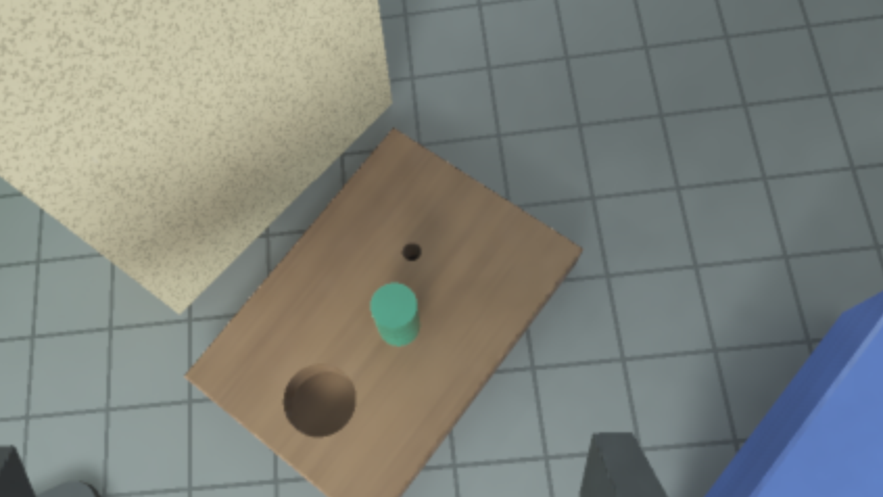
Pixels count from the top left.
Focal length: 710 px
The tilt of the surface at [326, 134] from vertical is 0 deg.
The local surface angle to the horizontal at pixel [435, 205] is 0 deg.
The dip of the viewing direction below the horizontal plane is 68 deg.
